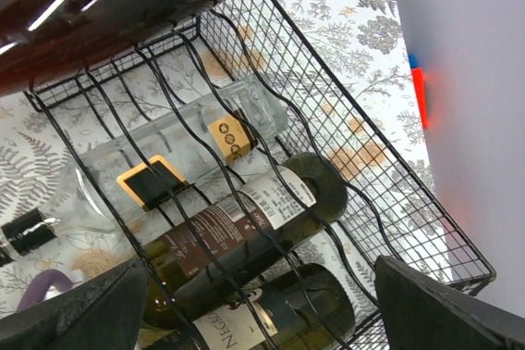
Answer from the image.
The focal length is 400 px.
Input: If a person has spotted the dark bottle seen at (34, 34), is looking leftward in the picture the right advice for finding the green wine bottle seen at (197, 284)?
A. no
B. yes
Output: A. no
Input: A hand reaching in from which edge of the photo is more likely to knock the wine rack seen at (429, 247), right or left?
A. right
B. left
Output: A. right
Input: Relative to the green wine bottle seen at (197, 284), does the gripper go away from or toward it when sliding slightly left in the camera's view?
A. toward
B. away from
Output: A. toward
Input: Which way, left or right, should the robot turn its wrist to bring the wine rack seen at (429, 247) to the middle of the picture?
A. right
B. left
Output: A. right
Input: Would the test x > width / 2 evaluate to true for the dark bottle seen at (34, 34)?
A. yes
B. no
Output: B. no
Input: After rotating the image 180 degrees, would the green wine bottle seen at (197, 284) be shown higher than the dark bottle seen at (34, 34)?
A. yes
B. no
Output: A. yes
